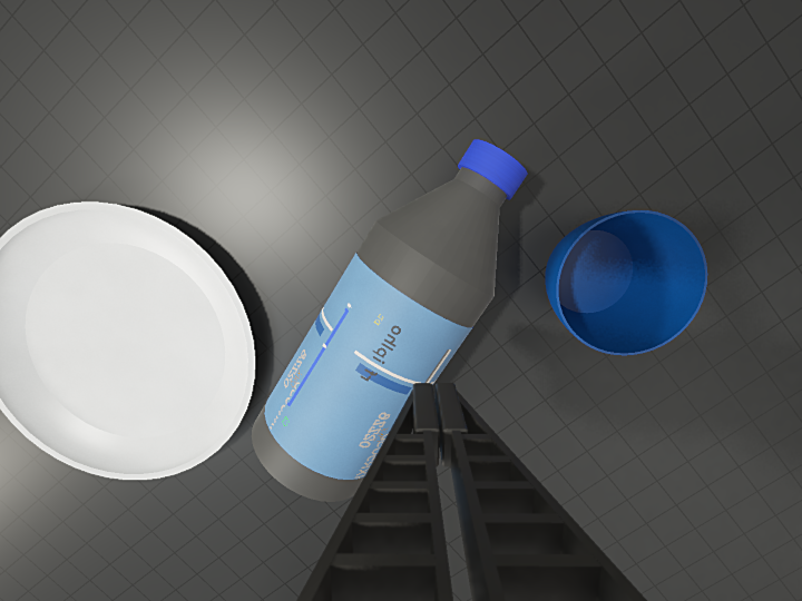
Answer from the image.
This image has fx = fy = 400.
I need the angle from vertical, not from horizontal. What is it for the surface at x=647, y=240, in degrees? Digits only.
15
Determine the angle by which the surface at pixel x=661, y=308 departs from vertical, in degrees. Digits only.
10
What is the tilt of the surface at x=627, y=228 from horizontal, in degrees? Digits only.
74
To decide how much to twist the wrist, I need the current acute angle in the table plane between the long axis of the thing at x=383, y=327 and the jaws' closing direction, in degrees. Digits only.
58
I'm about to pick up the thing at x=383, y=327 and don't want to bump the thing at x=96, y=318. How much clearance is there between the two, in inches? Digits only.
0.6
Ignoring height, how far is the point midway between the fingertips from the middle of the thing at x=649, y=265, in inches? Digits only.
3.8
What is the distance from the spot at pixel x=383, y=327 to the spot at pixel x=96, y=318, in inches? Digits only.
7.7
